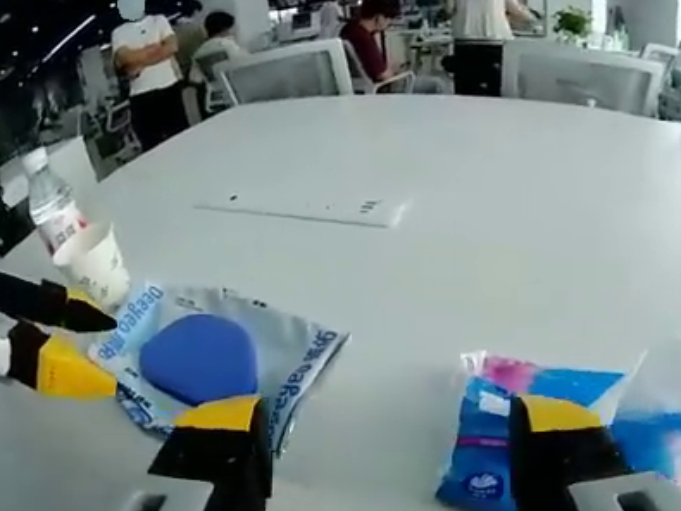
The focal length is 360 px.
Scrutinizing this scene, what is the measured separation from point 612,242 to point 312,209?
35.1 centimetres

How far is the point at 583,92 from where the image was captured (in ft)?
2.269

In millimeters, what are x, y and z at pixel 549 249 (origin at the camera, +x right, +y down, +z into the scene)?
(204, -4, 316)

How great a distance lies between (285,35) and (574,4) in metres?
3.501

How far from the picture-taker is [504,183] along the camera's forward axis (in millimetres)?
431

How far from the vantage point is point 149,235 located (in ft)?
1.516

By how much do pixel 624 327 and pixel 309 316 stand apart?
0.264 m

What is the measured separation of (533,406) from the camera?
3.16 inches

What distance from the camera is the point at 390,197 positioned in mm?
442

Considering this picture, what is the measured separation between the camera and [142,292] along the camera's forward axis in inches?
12.86

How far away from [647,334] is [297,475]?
11.07 inches

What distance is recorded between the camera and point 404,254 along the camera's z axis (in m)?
0.348

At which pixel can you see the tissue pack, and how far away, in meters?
(483, 449), 0.154 meters

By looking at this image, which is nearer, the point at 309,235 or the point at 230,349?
the point at 230,349

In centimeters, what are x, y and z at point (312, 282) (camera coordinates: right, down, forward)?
(-2.5, 2.5, 33.5)

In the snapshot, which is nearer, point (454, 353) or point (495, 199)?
point (454, 353)

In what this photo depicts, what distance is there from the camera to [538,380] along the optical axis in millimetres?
183

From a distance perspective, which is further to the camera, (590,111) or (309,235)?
(590,111)
